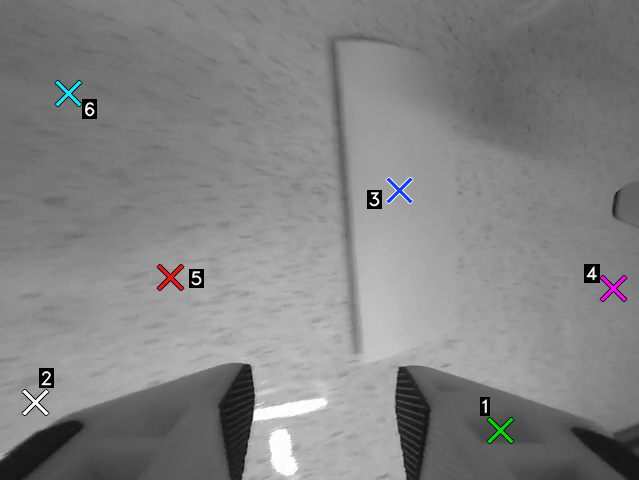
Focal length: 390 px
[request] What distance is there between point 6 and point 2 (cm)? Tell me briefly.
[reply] Close to 13.1 centimeters.
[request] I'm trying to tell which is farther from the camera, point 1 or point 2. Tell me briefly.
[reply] Point 2 is further.
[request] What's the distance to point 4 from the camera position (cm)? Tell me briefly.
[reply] I'd estimate 40.7 centimeters.
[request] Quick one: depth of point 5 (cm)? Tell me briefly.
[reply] Around 18.7 centimeters.
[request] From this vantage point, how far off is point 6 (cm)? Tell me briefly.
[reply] That's 16.6 centimeters.
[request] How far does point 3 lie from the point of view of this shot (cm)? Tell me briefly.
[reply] 25.9 centimeters or so.
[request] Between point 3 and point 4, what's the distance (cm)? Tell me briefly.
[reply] Roughly 31.0 centimeters.
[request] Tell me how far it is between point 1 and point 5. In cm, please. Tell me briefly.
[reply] Straight line: 15.8 centimeters.
